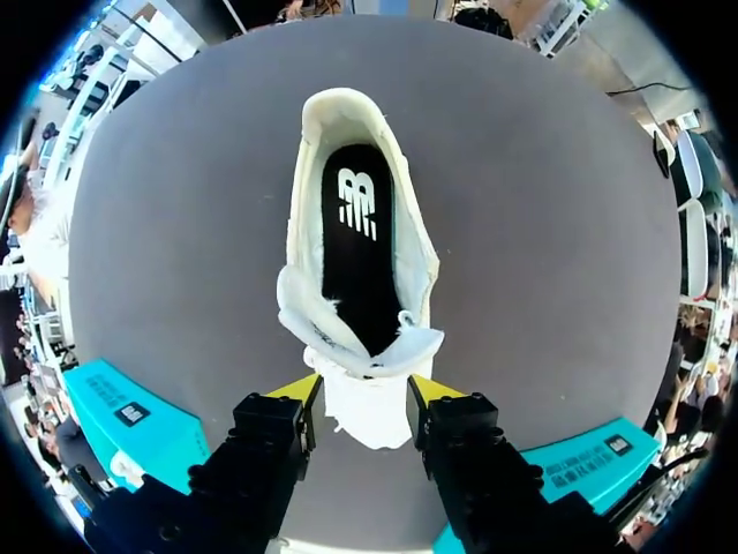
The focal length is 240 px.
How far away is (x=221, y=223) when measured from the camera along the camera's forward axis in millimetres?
237

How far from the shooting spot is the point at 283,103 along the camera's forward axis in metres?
0.223

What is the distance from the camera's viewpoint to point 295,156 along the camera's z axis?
0.744ft

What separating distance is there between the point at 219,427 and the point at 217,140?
1.286 feet

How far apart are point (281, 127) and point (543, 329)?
377 millimetres

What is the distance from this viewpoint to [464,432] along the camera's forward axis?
0.211ft

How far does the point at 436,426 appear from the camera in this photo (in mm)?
68

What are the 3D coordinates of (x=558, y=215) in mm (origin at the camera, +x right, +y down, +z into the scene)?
(224, -79, 212)

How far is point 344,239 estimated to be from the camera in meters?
0.193

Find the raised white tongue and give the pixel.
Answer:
[367,409]

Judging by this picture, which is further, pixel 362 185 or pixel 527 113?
pixel 527 113

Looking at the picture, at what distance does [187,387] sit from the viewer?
256 mm

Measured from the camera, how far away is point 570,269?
0.215 meters

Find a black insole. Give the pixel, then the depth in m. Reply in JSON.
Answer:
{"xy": [359, 255], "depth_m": 0.193}

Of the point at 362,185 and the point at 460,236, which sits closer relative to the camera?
the point at 362,185

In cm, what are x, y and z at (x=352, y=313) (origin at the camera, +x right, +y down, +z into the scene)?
(-1.2, 2.5, 20.0)

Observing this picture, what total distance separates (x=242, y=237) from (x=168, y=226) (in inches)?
5.34

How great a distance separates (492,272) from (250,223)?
256mm
